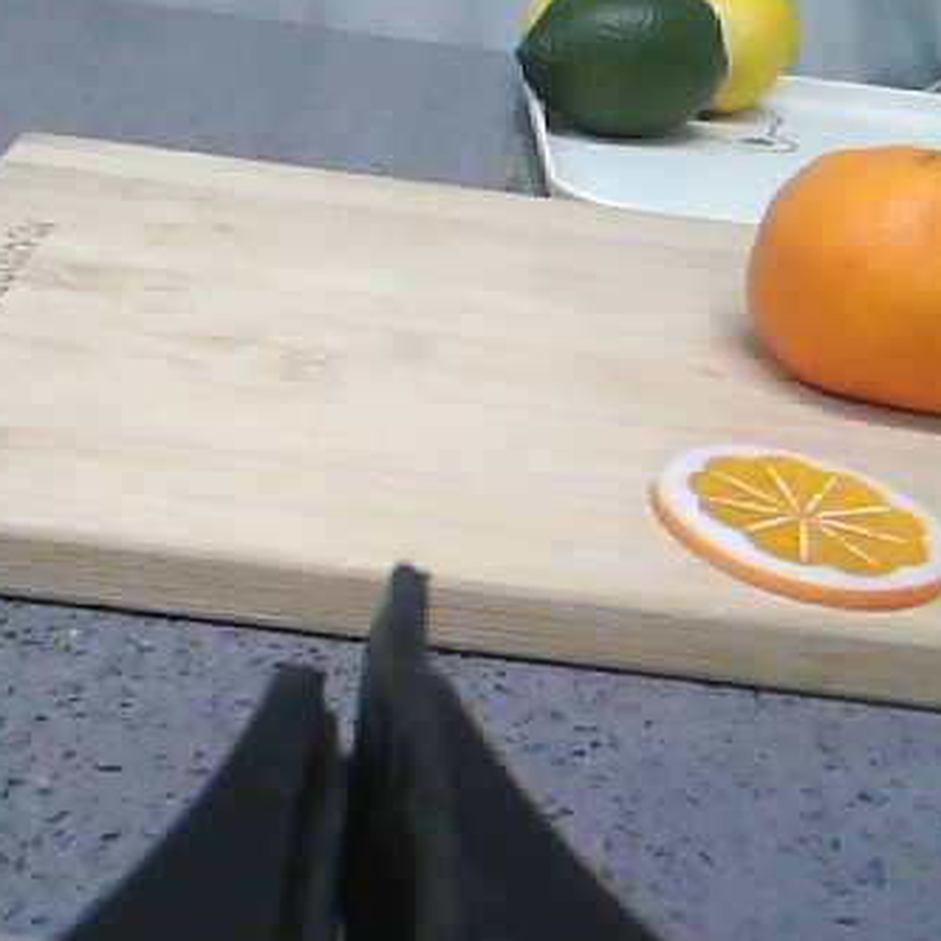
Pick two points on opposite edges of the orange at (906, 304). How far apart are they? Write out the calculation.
Physical span ≈ 6.1 cm
Edges: (887, 404), (937, 151)
Apparent span = √((937 − 887)² + (404 − 151)²) = 258 px
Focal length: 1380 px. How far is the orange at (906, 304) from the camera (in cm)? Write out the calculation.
Depth = focal length × physical span / apparent span = 1380 × 6.1 / 258 = 32.6 cm
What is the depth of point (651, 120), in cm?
59.3
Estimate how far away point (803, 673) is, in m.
0.26
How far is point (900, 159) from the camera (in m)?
0.34
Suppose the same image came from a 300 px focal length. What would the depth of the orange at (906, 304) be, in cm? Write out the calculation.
Depth = focal length × physical span / apparent span = 300 × 6.1 / 258 = 7.1 cm
